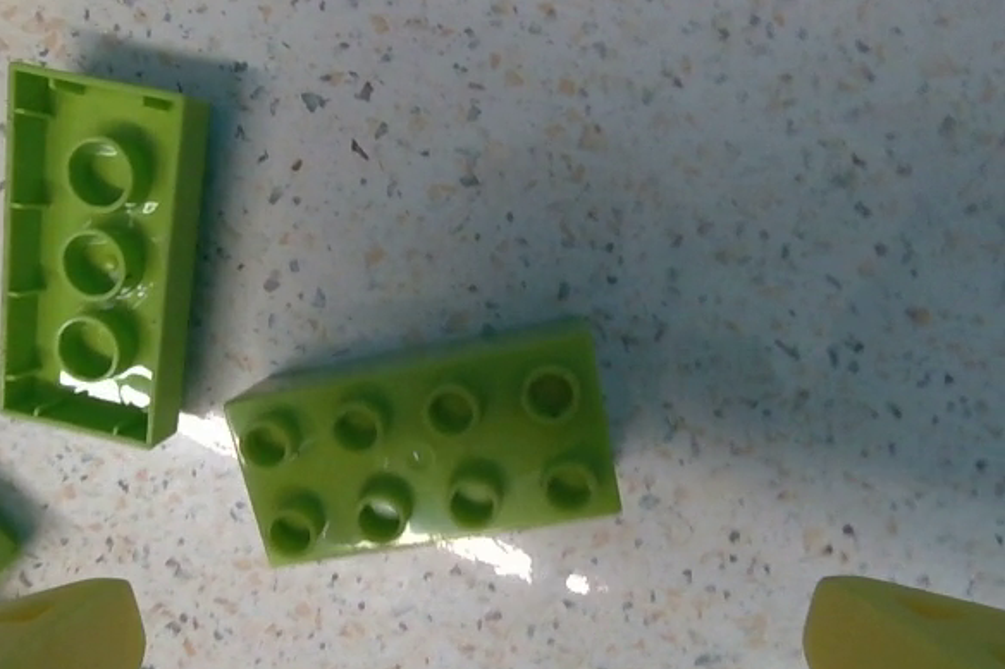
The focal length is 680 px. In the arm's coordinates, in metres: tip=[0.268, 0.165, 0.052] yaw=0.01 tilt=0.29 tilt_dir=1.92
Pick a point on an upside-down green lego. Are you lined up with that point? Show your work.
Upside-down green lego: at (97, 277)
Where the gripper would land: (482, 544)
Error right in the picture: about -0.072 m
Error up in the picture: about 0.045 m
Picture right, in the arm's axes = (cos(yaw), sin(yaw)) = (cos(0.01), sin(0.01)) = (1.000, 0.010)
Picture up, in the arm's axes = (-sin(yaw), cos(yaw)) = (-0.010, 1.000)
Move = error right * picture right + error up * picture up = -0.072 * (1.000, 0.010) + 0.045 * (-0.010, 1.000) = (-0.072, 0.044) m
Goal = tip + move = (0.268, 0.165) + (-0.072, 0.044) = (0.196, 0.209) m
Length of the move = sqrt((-0.072)^2 + 0.044^2) = 0.084 m
Lined up (within 0.02 m)? 0.084 >= 0.02, so no
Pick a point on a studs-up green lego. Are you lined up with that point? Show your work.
Studs-up green lego: at (424, 441)
Where the gripper would land: (482, 544)
Error right in the picture: about -0.010 m
Error up in the picture: about 0.017 m
Picture right, in the arm's axes = (cos(yaw), sin(yaw)) = (cos(0.01), sin(0.01)) = (1.000, 0.010)
Picture up, in the arm's axes = (-sin(yaw), cos(yaw)) = (-0.010, 1.000)
Move = error right * picture right + error up * picture up = -0.010 * (1.000, 0.010) + 0.017 * (-0.010, 1.000) = (-0.010, 0.017) m
Goal = tip + move = (0.268, 0.165) + (-0.010, 0.017) = (0.258, 0.182) m
Length of the move = sqrt((-0.010)^2 + 0.017^2) = 0.01972 m
Lined up (within 0.02 m)? 0.01972 < 0.02, so yes
